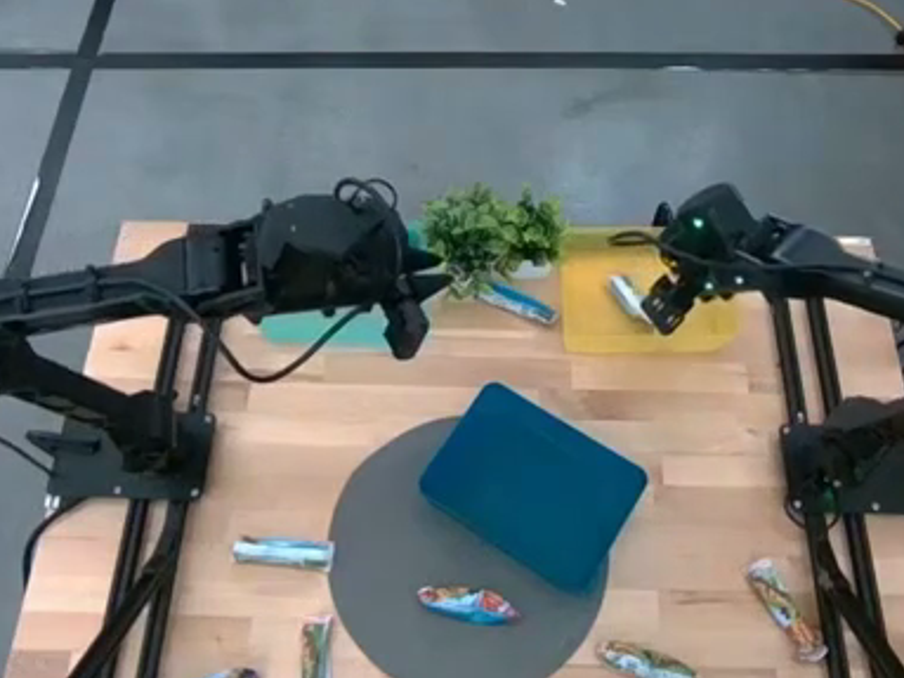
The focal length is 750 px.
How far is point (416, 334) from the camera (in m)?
0.71
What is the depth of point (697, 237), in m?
0.94
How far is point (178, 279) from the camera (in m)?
0.65
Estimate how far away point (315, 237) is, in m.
0.62
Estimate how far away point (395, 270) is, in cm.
80.5
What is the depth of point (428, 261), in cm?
80.9
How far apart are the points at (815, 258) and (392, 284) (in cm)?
44.2
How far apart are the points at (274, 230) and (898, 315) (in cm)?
59.6
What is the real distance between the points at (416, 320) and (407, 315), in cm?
1.1
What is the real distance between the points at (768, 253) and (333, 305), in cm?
46.5
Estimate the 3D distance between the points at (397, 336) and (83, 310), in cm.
27.4
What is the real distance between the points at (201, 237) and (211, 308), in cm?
6.4
